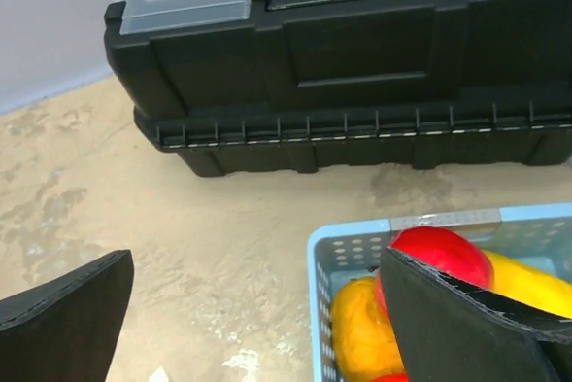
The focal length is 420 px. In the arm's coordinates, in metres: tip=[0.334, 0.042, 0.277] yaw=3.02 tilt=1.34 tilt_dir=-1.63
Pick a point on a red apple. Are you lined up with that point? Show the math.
Red apple: pixel (444, 251)
Going straight down, the gripper lands at: (324, 348)
Offset right in the picture ~ 0.088 m
Offset up in the picture ~ 0.046 m
Picture right, in the arm's axes = (cos(yaw), sin(yaw)) = (cos(3.02), sin(3.02)) = (-0.993, 0.121)
Picture up, in the arm's axes = (-sin(yaw), cos(yaw)) = (-0.121, -0.993)
Move = offset right * picture right + offset up * picture up = 0.088 * (-0.993, 0.121) + 0.046 * (-0.121, -0.993) = (-0.093, -0.035) m
Goal = tip + move = (0.334, 0.042) + (-0.093, -0.035) = (0.241, 0.007) m
Length of the move = sqrt((-0.093)**2 + (-0.035)**2) = 0.099 m
Lined up (within 0.02 m)? 0.099 >= 0.02, so no
